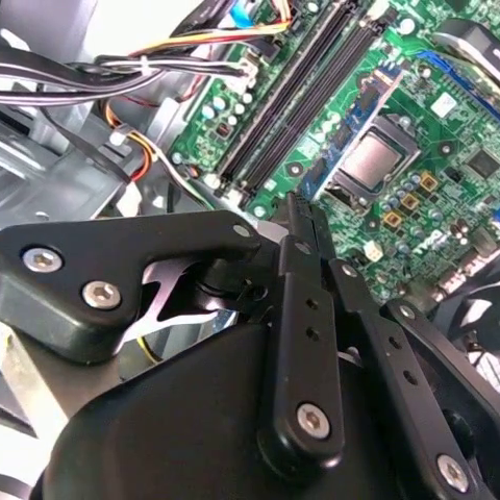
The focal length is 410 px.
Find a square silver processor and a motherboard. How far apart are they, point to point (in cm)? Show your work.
Square silver processor: at (375, 158), depth ≈ 28.6 cm
Motherboard: at (438, 124), depth ≈ 27.7 cm
Gap across the image ≈ 4.6 cm
Depth gap = 28.6 - 27.7 = 0.9 cm
Straight-line distance = sqrt(gap across the image^2 + depth gap^2) = sqrt(4.6^2 + 0.9^2) = 4.7 cm
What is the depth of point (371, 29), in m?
0.244
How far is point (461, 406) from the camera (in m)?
0.099
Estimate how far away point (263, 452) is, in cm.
6.4
